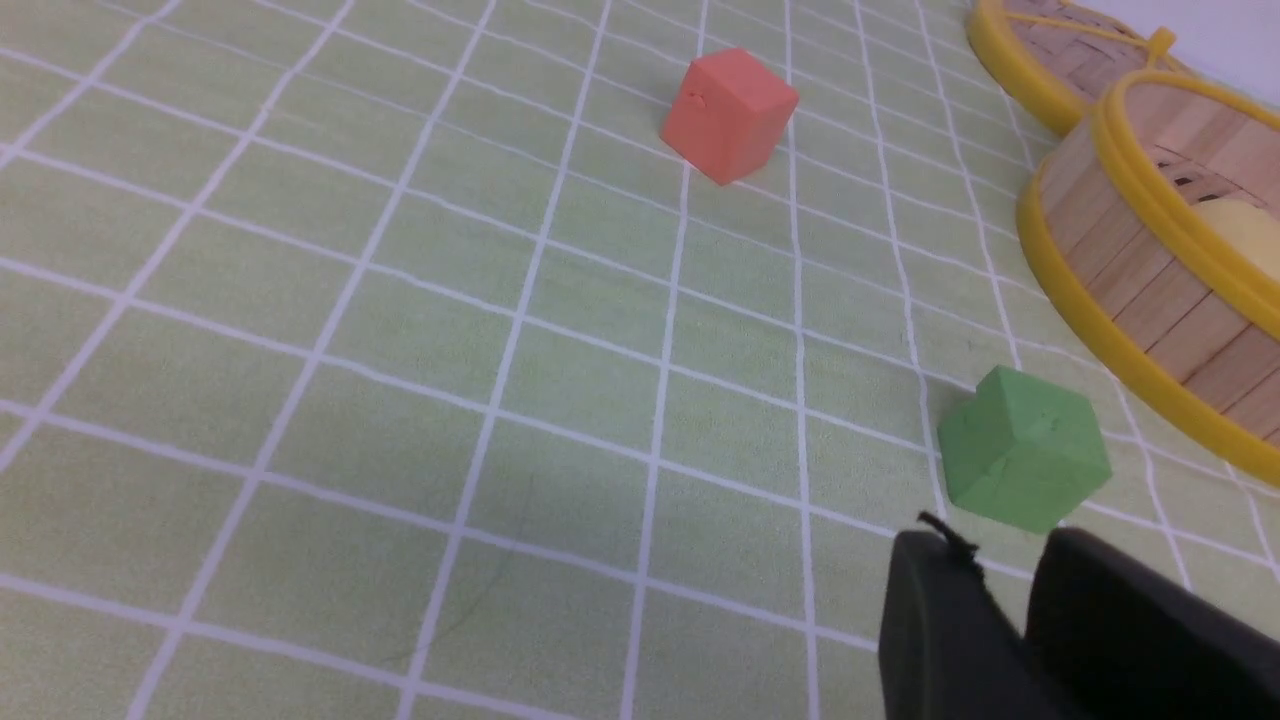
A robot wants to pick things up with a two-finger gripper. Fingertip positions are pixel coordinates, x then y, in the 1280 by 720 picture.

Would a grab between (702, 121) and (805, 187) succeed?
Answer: No

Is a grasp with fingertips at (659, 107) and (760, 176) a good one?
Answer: Yes

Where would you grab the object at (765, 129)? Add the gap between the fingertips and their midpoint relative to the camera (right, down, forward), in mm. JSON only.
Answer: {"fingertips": [[671, 95], [771, 177]], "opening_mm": 57, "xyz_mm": [31, -97, 373]}

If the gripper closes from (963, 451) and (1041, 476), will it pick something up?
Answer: No

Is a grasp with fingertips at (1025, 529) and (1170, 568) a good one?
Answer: No

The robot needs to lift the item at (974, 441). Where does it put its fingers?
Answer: [[912, 445], [1099, 523]]

